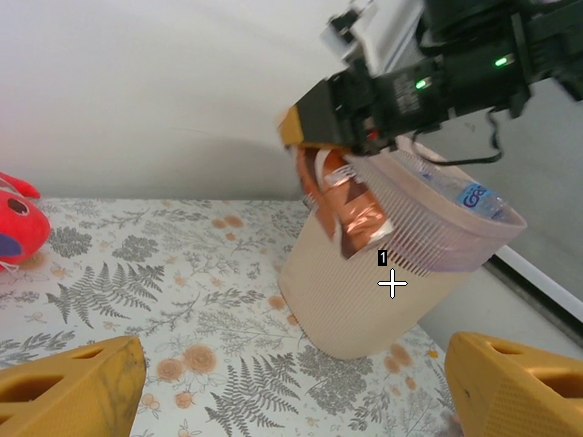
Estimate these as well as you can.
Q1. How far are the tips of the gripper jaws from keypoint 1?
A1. 15.8 inches.

